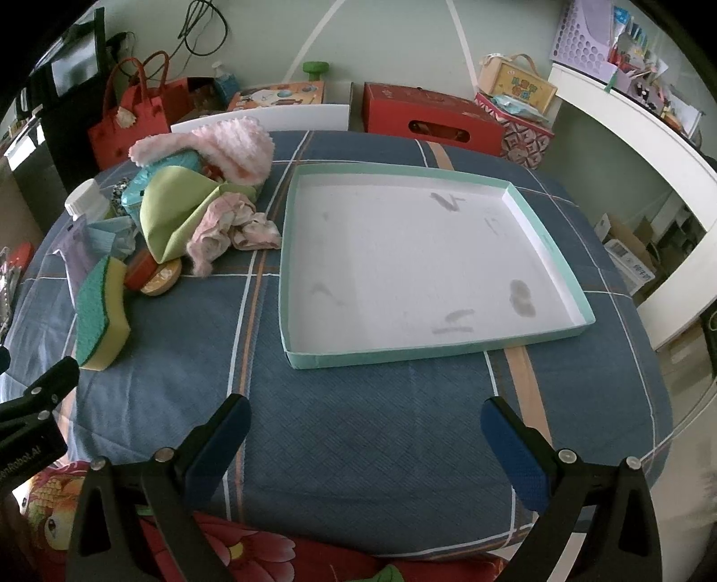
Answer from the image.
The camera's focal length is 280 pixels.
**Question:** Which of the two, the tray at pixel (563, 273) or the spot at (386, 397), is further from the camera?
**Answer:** The tray at pixel (563, 273) is deeper.

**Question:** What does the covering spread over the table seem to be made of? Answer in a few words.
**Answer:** Woven fabric

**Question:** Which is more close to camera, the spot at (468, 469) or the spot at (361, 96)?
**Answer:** The spot at (468, 469) is nearer.

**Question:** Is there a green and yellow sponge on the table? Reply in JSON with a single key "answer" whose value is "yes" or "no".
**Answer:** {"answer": "yes"}

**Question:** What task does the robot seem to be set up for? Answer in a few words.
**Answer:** Wiping marks off a white surface

